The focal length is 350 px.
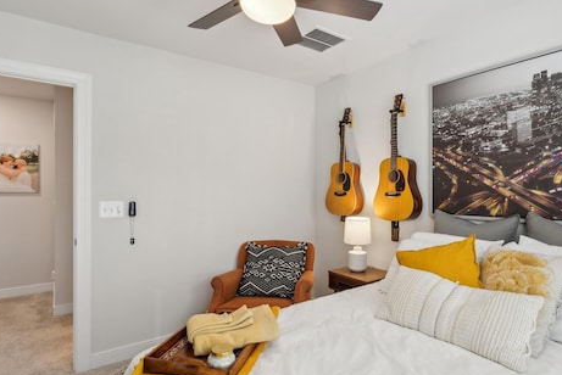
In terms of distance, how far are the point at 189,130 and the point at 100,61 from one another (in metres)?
0.79

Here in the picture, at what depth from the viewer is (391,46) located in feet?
8.94

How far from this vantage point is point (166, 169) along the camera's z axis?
3.00 m

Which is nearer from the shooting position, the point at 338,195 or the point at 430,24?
the point at 430,24

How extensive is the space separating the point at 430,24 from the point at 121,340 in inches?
129

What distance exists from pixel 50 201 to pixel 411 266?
459 centimetres

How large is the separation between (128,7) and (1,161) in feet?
10.6

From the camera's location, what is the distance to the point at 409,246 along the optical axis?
7.07 feet

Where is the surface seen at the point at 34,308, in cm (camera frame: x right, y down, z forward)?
(-262, 131, 402)

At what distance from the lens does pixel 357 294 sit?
7.05ft

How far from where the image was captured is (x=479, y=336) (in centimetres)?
127

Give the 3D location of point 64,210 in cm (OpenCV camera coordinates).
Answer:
(-226, 24, 393)

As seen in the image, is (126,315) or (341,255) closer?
(126,315)

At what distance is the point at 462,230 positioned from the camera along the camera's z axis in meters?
2.15

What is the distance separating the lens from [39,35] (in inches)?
102

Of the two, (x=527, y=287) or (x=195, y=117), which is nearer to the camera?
(x=527, y=287)

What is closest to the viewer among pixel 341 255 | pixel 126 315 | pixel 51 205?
pixel 126 315

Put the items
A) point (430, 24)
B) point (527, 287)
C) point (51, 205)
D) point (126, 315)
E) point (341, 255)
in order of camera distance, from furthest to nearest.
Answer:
point (51, 205) > point (341, 255) > point (126, 315) > point (430, 24) > point (527, 287)

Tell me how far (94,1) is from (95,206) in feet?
4.52

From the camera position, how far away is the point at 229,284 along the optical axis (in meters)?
2.89

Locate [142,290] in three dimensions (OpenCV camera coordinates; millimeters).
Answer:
(-1097, 827, 2916)

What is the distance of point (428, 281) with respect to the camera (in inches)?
62.4

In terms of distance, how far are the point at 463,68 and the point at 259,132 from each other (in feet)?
6.14
